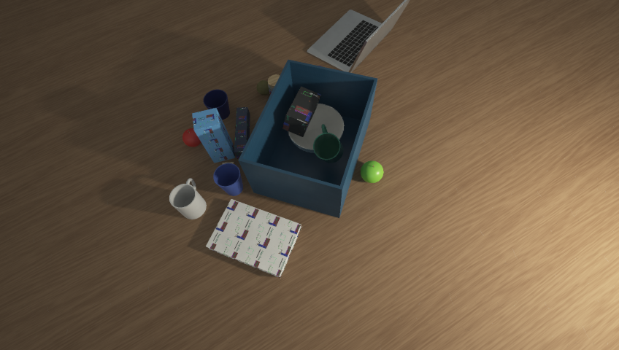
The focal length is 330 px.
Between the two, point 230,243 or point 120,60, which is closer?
point 230,243

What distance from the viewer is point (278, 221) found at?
1034 mm

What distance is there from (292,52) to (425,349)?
118.1cm

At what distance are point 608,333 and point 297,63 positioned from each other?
1161 mm

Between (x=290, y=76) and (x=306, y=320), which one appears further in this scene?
(x=290, y=76)

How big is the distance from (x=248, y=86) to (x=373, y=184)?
644 millimetres

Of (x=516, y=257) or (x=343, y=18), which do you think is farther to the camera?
(x=343, y=18)

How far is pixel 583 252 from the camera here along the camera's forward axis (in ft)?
3.196

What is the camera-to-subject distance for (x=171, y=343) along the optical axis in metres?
0.916

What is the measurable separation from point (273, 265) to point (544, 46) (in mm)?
1385

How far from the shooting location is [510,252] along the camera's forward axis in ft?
3.229

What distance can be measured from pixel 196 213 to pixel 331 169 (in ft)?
1.530

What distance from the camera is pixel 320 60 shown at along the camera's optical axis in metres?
1.377

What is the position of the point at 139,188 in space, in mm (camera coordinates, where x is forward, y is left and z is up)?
(1143, 587, -47)

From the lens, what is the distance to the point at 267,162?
1.142 metres

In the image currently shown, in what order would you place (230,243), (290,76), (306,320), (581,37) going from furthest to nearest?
1. (581,37)
2. (290,76)
3. (230,243)
4. (306,320)

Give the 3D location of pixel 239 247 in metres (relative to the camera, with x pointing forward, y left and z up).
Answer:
(1.001, 0.211, -0.220)

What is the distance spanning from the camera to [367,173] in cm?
106.1

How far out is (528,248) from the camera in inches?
38.88

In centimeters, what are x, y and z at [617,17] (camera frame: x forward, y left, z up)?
(141.2, -131.8, 67.5)

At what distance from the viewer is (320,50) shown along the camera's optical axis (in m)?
1.388

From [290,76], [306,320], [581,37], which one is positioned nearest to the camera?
[306,320]

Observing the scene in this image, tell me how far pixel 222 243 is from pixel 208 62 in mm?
812
